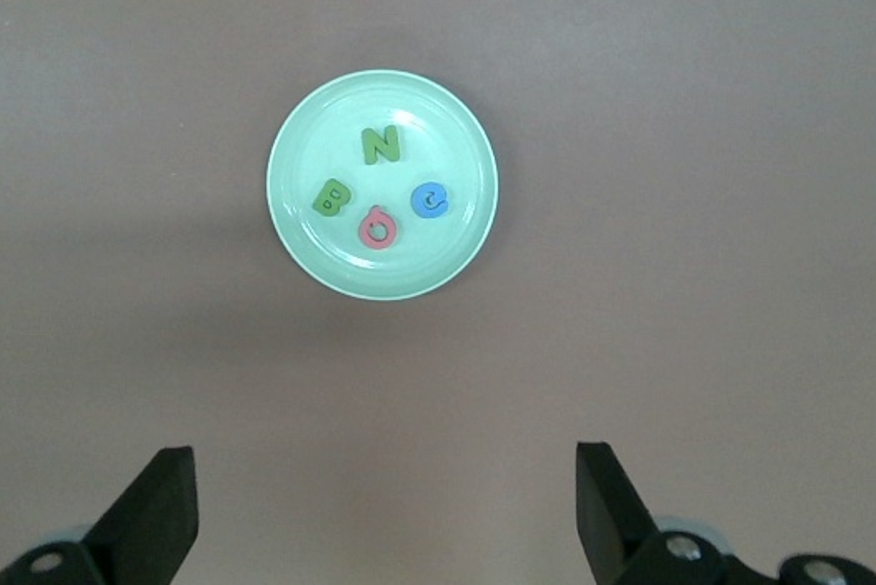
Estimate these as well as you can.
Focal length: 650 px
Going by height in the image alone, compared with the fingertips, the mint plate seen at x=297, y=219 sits higher.
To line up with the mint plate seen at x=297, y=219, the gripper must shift left.
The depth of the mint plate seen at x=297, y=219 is 56.8cm.
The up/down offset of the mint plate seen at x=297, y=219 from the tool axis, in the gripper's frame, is 1.4cm up.
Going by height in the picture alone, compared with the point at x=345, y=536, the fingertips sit higher.
